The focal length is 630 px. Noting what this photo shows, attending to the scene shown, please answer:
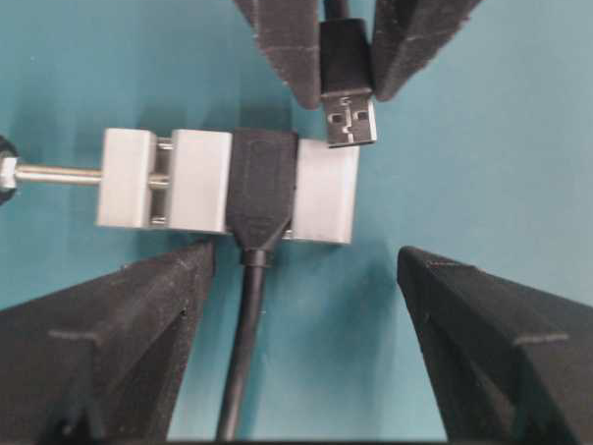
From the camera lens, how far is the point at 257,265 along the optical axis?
151mm

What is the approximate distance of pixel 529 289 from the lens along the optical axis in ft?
0.403

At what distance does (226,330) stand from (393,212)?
57 millimetres

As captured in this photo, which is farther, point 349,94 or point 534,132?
point 534,132

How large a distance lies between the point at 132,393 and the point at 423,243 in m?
0.089

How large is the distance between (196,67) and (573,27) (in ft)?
0.353

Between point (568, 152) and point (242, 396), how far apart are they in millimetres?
111

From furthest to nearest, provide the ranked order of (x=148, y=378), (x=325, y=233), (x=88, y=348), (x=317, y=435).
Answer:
(x=317, y=435) > (x=325, y=233) > (x=148, y=378) > (x=88, y=348)

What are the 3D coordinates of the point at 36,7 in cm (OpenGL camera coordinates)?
(-7.6, 6.3, -18.0)

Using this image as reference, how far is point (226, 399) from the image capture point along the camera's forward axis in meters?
0.151

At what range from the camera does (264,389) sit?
0.174 metres

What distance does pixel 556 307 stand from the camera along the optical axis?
0.363 ft

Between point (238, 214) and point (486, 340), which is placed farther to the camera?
point (238, 214)

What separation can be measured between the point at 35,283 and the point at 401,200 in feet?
0.347

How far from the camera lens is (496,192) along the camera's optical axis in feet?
0.575

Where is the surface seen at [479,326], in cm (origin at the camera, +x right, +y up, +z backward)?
(3.1, -1.8, -10.7)

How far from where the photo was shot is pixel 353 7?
0.178 m

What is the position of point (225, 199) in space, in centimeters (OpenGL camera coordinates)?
(-1.7, 0.5, -15.1)

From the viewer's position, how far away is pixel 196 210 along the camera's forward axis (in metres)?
0.151

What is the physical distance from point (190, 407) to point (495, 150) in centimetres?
11.1

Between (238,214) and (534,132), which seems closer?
(238,214)

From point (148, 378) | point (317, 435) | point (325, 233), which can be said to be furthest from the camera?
point (317, 435)

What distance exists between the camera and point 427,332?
0.147 meters
